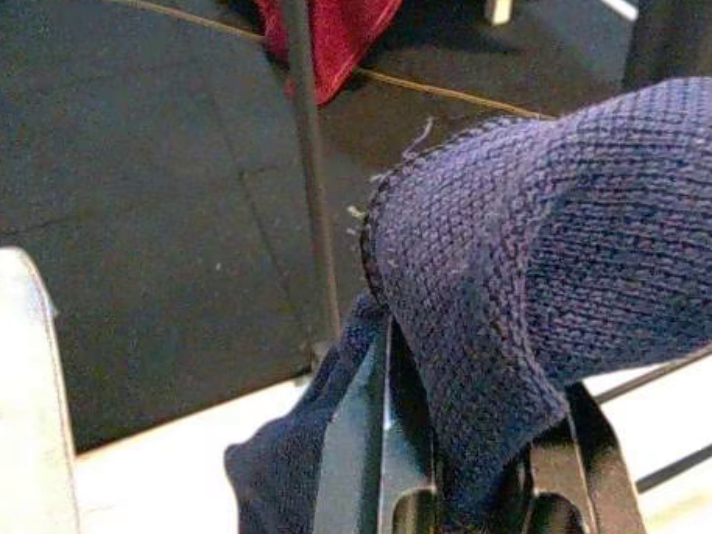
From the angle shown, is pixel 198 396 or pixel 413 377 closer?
pixel 413 377

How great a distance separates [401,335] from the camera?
0.272 feet

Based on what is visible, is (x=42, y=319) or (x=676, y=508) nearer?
(x=42, y=319)

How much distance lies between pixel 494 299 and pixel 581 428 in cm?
2.3

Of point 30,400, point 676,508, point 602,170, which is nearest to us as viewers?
point 602,170

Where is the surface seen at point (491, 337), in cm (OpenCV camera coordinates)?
(1.4, 0.7, 6.4)

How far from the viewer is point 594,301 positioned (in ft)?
0.202

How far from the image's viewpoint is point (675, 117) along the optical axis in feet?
0.193

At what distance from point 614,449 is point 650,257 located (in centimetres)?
2.4

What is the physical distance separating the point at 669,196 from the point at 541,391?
23 mm

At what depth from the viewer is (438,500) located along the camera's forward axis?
0.224ft

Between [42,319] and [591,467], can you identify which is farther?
[42,319]

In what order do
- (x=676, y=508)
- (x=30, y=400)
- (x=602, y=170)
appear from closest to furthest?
1. (x=602, y=170)
2. (x=30, y=400)
3. (x=676, y=508)

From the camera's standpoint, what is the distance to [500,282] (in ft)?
0.205

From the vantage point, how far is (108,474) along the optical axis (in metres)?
0.904

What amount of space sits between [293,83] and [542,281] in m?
0.500

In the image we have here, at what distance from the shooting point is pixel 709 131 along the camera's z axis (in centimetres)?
5.7

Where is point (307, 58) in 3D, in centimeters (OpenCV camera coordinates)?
(-3.9, -16.9, 51.6)

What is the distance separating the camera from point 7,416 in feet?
1.822

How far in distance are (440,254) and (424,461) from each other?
0.073 ft

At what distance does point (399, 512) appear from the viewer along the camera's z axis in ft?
0.215

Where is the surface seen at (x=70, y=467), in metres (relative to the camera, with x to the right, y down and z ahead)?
(-0.232, 0.164, 0.556)
